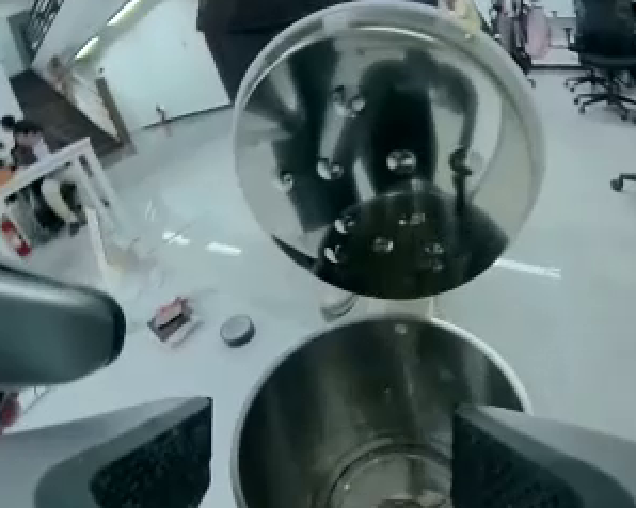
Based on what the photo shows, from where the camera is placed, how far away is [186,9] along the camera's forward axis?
4.005 metres

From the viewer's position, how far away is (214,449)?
0.371 meters

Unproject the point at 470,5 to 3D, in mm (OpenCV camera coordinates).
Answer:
(1212, -1998, 2034)

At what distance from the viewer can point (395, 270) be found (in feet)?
0.469

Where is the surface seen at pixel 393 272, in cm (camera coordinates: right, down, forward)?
(3.5, 0.8, 14.4)

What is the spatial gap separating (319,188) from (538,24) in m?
3.101

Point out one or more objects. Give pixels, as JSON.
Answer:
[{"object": "open steel kettle", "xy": [291, 457]}]

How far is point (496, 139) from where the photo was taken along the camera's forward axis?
99 millimetres

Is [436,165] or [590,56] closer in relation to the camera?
[436,165]

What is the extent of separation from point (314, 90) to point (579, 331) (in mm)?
1070

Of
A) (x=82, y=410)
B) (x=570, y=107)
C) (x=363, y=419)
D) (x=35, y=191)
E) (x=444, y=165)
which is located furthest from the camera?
(x=35, y=191)

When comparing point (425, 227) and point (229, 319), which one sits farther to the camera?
point (229, 319)

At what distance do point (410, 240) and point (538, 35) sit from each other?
3.079m

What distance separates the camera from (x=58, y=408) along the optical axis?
1.534 ft

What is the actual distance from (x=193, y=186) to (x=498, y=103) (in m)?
2.924

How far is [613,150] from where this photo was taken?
155.4 centimetres

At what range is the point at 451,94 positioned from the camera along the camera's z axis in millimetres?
94

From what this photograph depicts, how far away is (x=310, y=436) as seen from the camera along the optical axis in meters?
0.184
